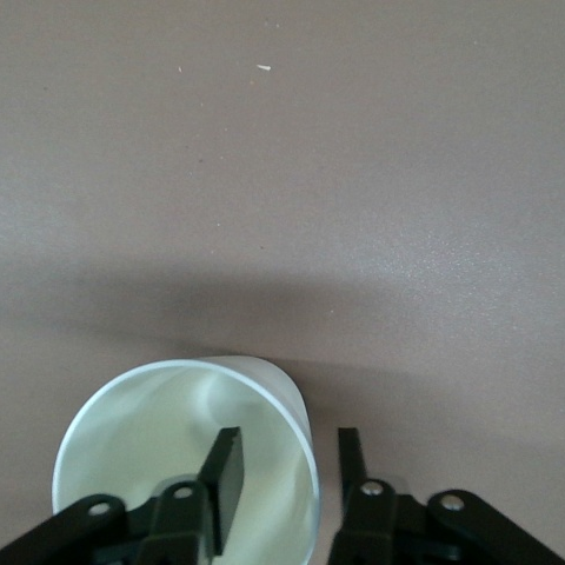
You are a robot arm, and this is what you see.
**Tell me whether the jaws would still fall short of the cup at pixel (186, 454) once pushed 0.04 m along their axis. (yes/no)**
No

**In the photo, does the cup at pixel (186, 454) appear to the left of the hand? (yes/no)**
Yes

